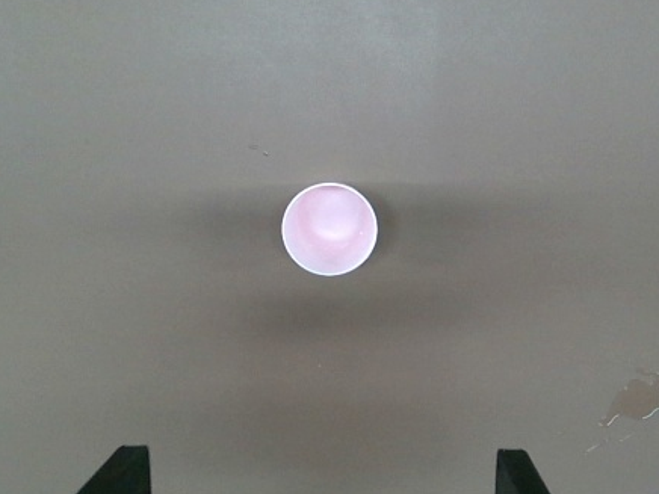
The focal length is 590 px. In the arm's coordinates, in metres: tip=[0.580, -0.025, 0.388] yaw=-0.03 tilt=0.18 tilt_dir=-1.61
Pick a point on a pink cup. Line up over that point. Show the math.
Pink cup: at (330, 225)
Going straight down, the gripper lands at: (351, 198)
Offset right in the image ≈ -0.020 m
Offset up in the image ≈ -0.026 m
Image right, in the arm's axes = (cos(yaw), sin(yaw)) = (cos(-0.03), sin(-0.03)) = (1.000, -0.030)
Image up, in the arm's axes = (-sin(yaw), cos(yaw)) = (0.030, 1.000)
Move = offset right × image right + offset up × image up = -0.020 × (1.000, -0.030) + (-0.026) × (0.030, 1.000) = (-0.021, -0.025) m
New position = tip + move = (0.580, -0.025) + (-0.021, -0.025) = (0.559, -0.050) m
Distance to move = √((-0.021)² + (-0.025)²) = 0.033 m
Lined up to begin with (within 0.02 m)? 0.033 ≥ 0.02, so no
